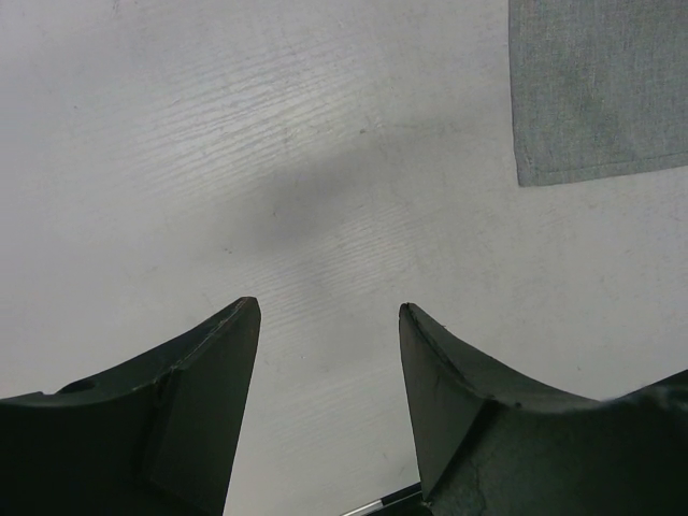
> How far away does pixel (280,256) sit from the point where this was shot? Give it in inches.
~10.7 inches
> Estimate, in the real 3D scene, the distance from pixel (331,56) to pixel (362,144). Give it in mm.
~54 millimetres
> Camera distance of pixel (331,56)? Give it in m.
~0.247 metres
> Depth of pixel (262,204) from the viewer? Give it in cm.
~26.3 centimetres
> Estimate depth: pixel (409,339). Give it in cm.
~13.0 centimetres
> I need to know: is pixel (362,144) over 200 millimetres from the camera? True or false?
true
